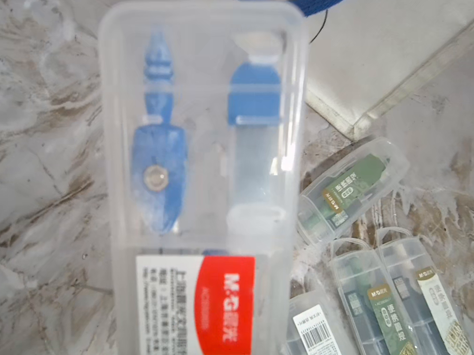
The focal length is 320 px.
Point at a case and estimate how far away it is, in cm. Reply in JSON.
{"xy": [334, 201], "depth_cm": 27.4}
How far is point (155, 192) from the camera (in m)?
0.07
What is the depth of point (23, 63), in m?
0.26
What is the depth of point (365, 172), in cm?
28.8
